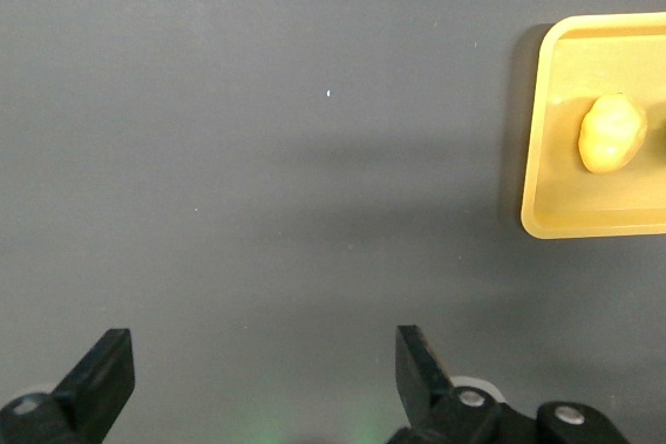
### The potato: how wide? Use a full sentence.
The potato has a width of 2.6 inches.

### need distance the potato at x=610, y=131 to the tray at x=536, y=134
Use a full sentence.
distance from the potato to the tray is roughly 2.9 inches

### distance camera the potato
Use a full sentence.
The depth of the potato is 19.7 inches.

